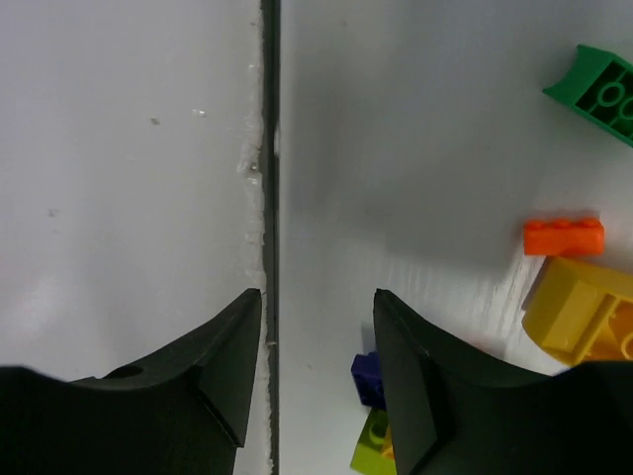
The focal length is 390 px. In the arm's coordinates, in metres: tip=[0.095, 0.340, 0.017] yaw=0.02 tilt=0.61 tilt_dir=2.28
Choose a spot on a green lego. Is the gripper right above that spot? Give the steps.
Green lego: pixel (596, 88)
Where the gripper would land: (347, 263)
Gap right in the image: about 0.079 m
Gap up in the image: about 0.075 m
Image right, in the arm's axes = (cos(yaw), sin(yaw)) = (cos(0.02), sin(0.02)) = (1.000, 0.020)
Image up, in the arm's axes = (-sin(yaw), cos(yaw)) = (-0.020, 1.000)
Move = gap right * image right + gap up * image up = 0.079 * (1.000, 0.020) + 0.075 * (-0.020, 1.000) = (0.077, 0.077) m
Target = tip + move = (0.095, 0.340) + (0.077, 0.077) = (0.172, 0.417) m
Distance to move = sqrt(0.077^2 + 0.077^2) = 0.109 m
Lined up (within 0.02 m)? 0.109 >= 0.02, so no
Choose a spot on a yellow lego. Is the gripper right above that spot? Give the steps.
Yellow lego: pixel (579, 316)
Where the gripper would land: (347, 263)
Gap right in the image: about 0.088 m
Gap up in the image: about 0.006 m (measured parallel to the ground, though from here the point appears below the landing spot)
Image right, in the arm's axes = (cos(yaw), sin(yaw)) = (cos(0.02), sin(0.02)) = (1.000, 0.020)
Image up, in the arm's axes = (-sin(yaw), cos(yaw)) = (-0.020, 1.000)
Move = gap right * image right + gap up * image up = 0.088 * (1.000, 0.020) + 0.006 * (-0.020, 1.000) = (0.088, 0.008) m
Target = tip + move = (0.095, 0.340) + (0.088, 0.008) = (0.183, 0.348) m
Distance to move = sqrt(0.088^2 + 0.008^2) = 0.088 m
Lined up (within 0.02 m)? 0.088 >= 0.02, so no
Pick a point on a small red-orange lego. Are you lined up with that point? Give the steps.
Small red-orange lego: pixel (559, 237)
Where the gripper would land: (347, 263)
Gap right in the image: about 0.080 m
Gap up in the image: about 0.027 m
Image right, in the arm's axes = (cos(yaw), sin(yaw)) = (cos(0.02), sin(0.02)) = (1.000, 0.020)
Image up, in the arm's axes = (-sin(yaw), cos(yaw)) = (-0.020, 1.000)
Move = gap right * image right + gap up * image up = 0.080 * (1.000, 0.020) + 0.027 * (-0.020, 1.000) = (0.079, 0.029) m
Target = tip + move = (0.095, 0.340) + (0.079, 0.029) = (0.174, 0.369) m
Distance to move = sqrt(0.079^2 + 0.029^2) = 0.084 m
Lined up (within 0.02 m)? 0.084 >= 0.02, so no
